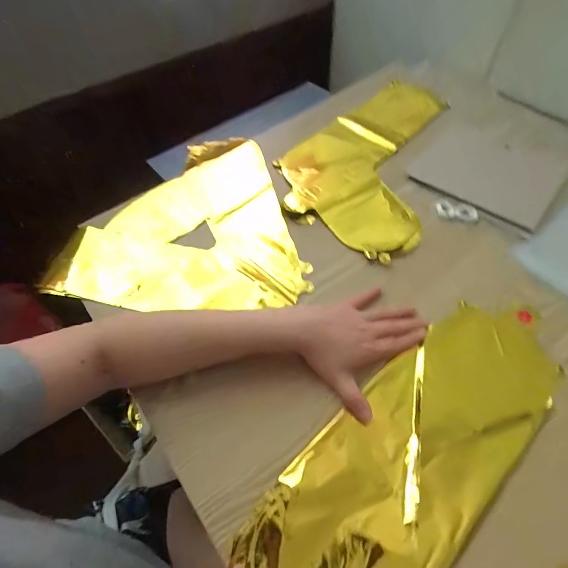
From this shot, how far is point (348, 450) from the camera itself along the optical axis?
31.4cm

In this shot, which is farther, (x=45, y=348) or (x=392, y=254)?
(x=392, y=254)

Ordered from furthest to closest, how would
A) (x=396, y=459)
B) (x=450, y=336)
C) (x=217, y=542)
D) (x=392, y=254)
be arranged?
(x=392, y=254) → (x=450, y=336) → (x=396, y=459) → (x=217, y=542)

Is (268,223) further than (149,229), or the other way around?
(268,223)

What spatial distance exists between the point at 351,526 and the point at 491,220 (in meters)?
0.412

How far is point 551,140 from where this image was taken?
0.598 m

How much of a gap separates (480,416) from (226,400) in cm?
24.9

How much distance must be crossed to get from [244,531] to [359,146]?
0.543 meters

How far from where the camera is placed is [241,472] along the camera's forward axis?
12.05 inches

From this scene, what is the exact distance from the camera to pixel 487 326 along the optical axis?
0.371m

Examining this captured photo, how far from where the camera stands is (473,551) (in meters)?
0.287

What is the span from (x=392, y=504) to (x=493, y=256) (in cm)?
32.6

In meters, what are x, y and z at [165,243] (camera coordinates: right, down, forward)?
(-0.168, -0.057, 0.464)

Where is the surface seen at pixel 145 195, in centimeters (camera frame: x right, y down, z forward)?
(-21.3, -13.5, 50.4)

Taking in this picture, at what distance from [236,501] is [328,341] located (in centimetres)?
16.8

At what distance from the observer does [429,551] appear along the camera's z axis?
0.264 metres

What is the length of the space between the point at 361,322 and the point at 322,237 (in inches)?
5.81

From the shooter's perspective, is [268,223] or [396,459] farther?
[268,223]

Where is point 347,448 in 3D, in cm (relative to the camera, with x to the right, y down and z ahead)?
(6.0, 15.6, 31.5)

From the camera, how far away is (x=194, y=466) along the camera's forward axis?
0.304m

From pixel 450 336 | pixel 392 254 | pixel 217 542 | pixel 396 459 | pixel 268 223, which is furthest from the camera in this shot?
pixel 268 223

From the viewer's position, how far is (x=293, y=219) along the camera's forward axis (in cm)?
48.4

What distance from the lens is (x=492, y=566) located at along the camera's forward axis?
0.279 metres
